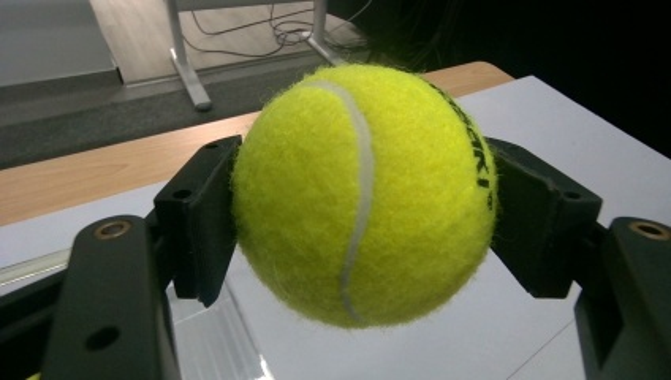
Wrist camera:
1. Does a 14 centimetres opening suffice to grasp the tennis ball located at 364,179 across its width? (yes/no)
Yes.
